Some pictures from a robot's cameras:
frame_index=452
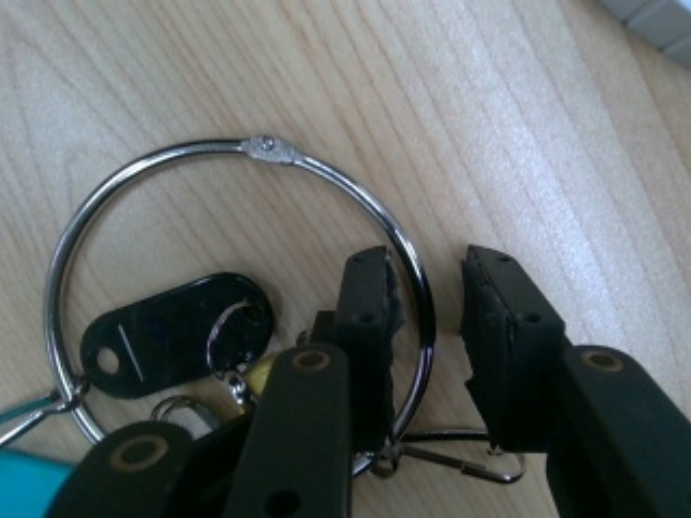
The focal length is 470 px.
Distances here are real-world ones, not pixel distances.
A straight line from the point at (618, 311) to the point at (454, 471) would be 5.6 cm long.
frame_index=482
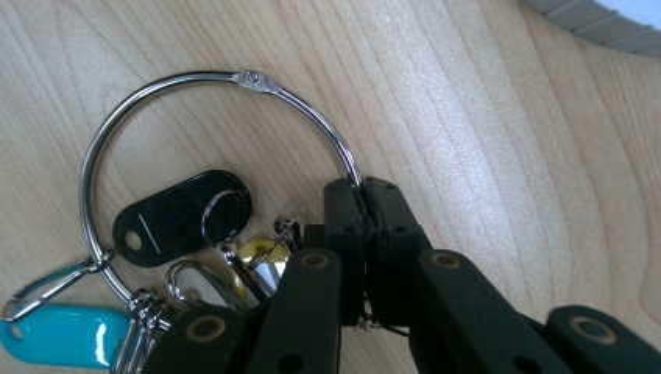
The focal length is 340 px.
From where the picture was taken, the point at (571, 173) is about 10.9 cm away.
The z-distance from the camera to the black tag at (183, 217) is 10.5 cm.
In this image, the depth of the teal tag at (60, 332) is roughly 11.0 cm.
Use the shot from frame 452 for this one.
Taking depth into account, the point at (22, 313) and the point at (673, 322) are 15.5 cm apart.
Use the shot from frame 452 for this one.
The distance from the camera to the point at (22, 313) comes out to 11.7 cm.
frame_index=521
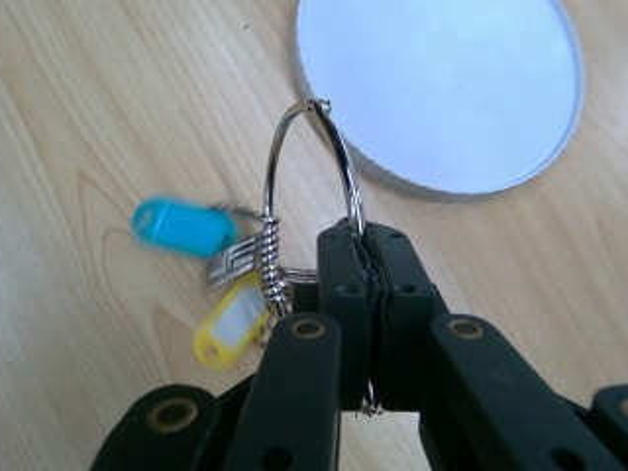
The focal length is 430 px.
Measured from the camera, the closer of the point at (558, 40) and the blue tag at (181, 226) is the blue tag at (181, 226).
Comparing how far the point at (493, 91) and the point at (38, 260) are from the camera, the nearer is the point at (38, 260).
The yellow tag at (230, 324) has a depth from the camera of 19.5 cm.
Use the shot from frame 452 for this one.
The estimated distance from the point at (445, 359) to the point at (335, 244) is 3.8 cm.
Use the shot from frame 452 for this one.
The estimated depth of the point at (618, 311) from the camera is 10.6 cm.
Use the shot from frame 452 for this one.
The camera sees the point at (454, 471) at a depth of 11.4 cm.
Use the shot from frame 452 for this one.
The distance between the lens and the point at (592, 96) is 10.0 cm.
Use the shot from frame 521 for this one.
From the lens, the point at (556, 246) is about 23.6 cm away.
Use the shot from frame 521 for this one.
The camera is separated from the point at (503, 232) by 23.1 cm.
